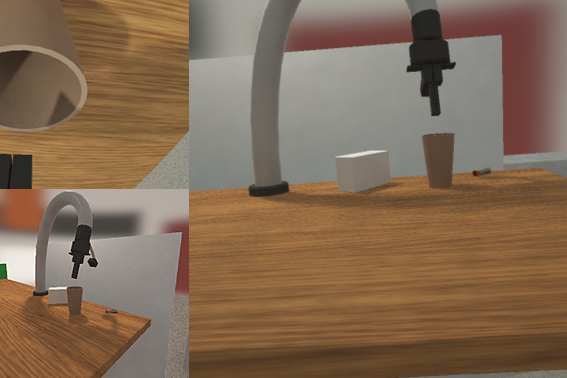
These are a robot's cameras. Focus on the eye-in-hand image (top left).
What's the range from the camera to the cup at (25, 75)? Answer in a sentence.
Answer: Along the camera's viewing axis, the cup at (25, 75) is 0.180 meters out.
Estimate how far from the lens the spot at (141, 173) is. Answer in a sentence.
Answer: From the lens, the spot at (141, 173) is about 0.508 meters away.
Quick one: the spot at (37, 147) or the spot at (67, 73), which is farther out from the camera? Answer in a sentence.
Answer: Of the spot at (67, 73) and the spot at (37, 147), the more distant from the viewpoint is the spot at (37, 147).
